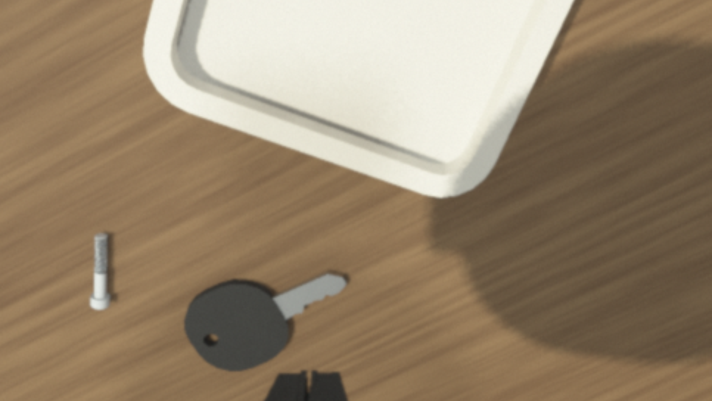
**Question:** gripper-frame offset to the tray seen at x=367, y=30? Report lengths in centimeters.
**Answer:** right: 0.9 cm, up: 3.6 cm, forward: 8.2 cm

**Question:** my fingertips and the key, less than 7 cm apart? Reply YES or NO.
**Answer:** NO

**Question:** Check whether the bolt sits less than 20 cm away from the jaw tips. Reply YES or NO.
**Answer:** YES

